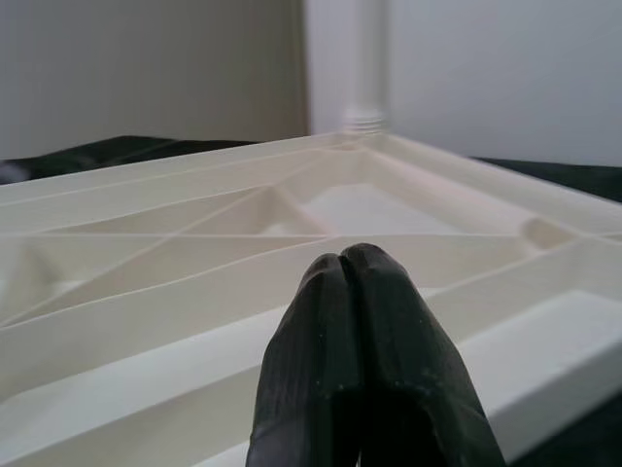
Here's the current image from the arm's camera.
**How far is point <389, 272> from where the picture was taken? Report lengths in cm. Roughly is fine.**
Approx. 8 centimetres.

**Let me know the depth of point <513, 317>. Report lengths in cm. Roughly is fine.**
Approx. 17 centimetres.

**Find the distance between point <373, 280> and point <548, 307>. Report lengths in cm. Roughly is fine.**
Approx. 14 centimetres.

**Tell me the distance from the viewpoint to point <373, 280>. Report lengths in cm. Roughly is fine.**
Approx. 7 centimetres.

